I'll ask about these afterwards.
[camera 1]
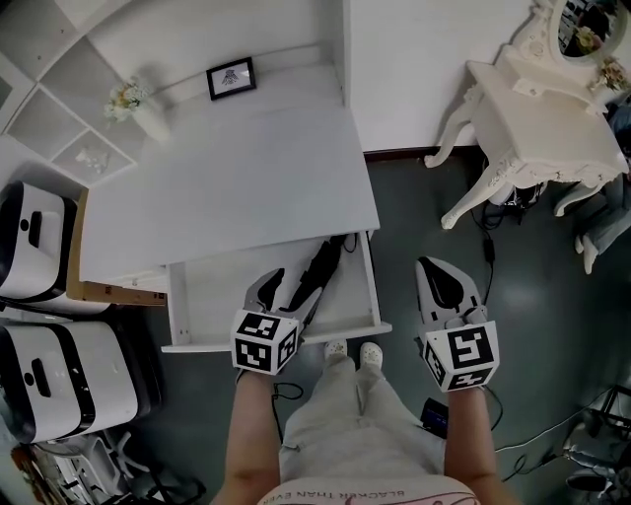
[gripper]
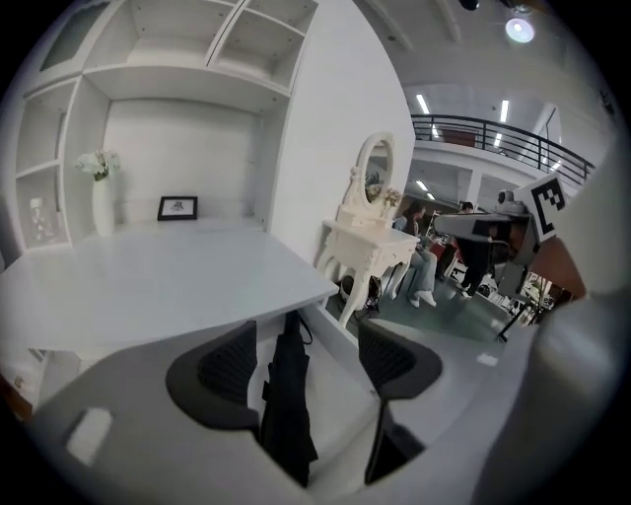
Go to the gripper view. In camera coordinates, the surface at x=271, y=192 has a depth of 0.492 m.
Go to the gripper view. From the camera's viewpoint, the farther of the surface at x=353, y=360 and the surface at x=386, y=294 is the surface at x=386, y=294.
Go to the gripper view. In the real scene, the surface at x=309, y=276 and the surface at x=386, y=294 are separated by 1.592 m, point to point.
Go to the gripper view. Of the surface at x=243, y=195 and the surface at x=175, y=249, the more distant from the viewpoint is the surface at x=243, y=195.
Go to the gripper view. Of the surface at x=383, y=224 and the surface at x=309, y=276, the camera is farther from the surface at x=383, y=224.
